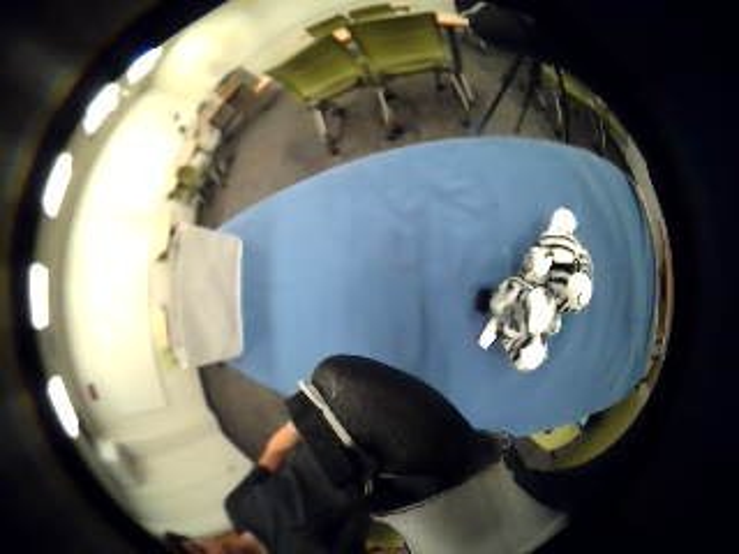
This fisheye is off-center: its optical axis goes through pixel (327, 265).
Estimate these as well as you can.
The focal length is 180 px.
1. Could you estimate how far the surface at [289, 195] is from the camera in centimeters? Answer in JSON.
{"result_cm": 37.3}
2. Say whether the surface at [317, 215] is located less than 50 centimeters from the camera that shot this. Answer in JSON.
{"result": true}
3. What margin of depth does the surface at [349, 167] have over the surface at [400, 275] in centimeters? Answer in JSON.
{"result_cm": 6.3}
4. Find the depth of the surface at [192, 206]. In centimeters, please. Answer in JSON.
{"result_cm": 219.3}
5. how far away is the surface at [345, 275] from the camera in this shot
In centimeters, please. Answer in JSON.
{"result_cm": 28.1}
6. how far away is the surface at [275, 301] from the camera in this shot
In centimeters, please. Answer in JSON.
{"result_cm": 36.0}
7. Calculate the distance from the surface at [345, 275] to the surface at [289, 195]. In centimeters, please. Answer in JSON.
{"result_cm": 22.4}
